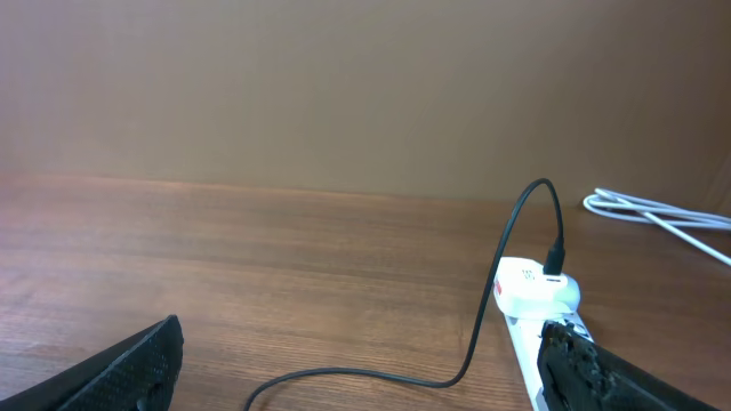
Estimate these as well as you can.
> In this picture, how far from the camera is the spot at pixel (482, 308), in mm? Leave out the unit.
380
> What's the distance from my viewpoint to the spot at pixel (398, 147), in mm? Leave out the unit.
612
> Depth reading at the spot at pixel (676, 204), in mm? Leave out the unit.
613
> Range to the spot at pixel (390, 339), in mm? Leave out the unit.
344
